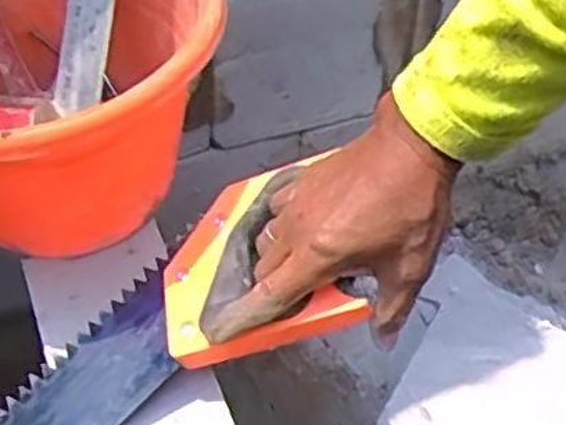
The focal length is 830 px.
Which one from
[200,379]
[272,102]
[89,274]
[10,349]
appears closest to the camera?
[200,379]

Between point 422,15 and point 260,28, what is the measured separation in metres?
0.190

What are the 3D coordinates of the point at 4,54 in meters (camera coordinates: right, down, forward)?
(-0.208, -0.117, 0.614)

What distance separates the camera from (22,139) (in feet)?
1.426

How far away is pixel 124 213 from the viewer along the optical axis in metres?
0.563

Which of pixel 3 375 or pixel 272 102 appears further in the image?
pixel 3 375

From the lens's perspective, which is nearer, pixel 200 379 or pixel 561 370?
pixel 200 379

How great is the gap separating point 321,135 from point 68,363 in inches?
21.21

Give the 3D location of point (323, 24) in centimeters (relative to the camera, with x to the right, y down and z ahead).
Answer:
(4.3, -19.8, 87.8)

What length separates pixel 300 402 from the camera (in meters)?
1.017

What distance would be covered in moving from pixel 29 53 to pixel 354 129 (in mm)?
472

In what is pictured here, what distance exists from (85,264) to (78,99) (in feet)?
0.382

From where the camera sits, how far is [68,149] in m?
0.458

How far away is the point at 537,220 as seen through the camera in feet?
4.022

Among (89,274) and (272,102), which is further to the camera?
(272,102)

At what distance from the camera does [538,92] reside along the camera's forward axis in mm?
423

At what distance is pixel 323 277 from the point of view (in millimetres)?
457

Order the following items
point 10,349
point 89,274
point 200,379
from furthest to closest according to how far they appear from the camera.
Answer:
1. point 10,349
2. point 89,274
3. point 200,379

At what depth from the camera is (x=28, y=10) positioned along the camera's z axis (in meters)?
0.626

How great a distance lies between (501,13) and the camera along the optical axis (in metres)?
0.410

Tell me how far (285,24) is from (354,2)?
82mm

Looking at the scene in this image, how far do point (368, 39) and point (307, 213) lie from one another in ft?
1.669

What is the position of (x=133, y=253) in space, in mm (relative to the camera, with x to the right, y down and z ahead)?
(-108, 30, 592)
